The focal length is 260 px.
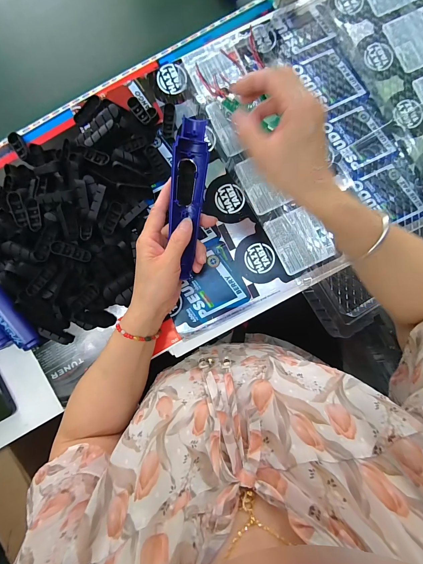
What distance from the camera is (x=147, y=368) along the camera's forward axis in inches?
13.80

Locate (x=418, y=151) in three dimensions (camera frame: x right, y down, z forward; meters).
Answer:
(0.304, -0.192, 0.384)

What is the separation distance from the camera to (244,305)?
0.371m

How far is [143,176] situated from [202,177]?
0.366 feet

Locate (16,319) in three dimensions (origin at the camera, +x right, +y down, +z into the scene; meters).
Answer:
(-0.261, 0.050, 0.351)

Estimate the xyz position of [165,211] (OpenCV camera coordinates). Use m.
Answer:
(-0.053, -0.081, 0.299)

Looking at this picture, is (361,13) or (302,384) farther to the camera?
(361,13)

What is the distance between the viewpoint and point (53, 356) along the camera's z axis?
37.6 cm

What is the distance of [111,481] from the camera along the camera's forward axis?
225mm

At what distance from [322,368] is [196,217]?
21.2 centimetres

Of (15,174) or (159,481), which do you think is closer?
(159,481)

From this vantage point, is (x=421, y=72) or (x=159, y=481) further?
(x=421, y=72)

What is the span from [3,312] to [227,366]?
0.990 feet

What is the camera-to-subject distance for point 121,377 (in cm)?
31.9

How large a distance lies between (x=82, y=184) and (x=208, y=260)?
18.9 centimetres

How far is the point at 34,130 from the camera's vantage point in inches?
14.60

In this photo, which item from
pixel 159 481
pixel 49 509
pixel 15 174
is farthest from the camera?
pixel 15 174

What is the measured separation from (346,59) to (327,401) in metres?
0.476

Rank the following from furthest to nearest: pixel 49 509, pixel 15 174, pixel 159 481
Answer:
1. pixel 15 174
2. pixel 49 509
3. pixel 159 481

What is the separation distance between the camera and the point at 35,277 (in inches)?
13.37

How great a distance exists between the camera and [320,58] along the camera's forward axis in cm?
38.5

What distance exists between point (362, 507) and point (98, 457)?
0.251 metres

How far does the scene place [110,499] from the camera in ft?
0.707
